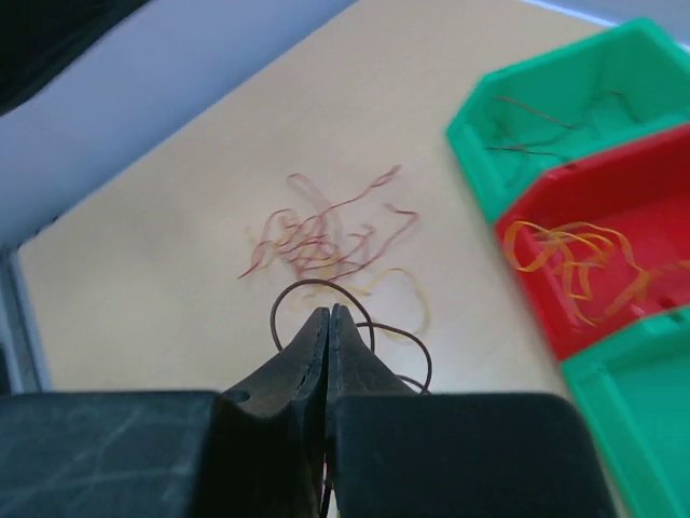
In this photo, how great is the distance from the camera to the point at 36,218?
0.601m

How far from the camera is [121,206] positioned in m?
0.547

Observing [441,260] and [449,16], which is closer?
[441,260]

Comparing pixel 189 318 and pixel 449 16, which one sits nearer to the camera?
pixel 189 318

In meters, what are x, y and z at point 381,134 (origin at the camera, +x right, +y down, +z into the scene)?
(0.038, -0.144, 0.481)

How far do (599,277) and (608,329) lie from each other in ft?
0.295

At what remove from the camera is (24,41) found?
0.140m

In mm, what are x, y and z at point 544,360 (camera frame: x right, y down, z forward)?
(147, 73, 314)

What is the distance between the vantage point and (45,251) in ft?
1.786

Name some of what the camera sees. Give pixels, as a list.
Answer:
- dark cable (314, 285)

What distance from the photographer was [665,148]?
0.294 meters

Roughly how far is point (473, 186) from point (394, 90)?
20.8 cm

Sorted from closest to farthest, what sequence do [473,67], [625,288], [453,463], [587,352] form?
[453,463] < [587,352] < [625,288] < [473,67]

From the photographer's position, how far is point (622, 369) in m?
0.282

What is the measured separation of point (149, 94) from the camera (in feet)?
1.936

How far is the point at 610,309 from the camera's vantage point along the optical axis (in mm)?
314

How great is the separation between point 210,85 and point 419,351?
1.686 ft

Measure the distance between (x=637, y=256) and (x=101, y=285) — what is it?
1.744ft
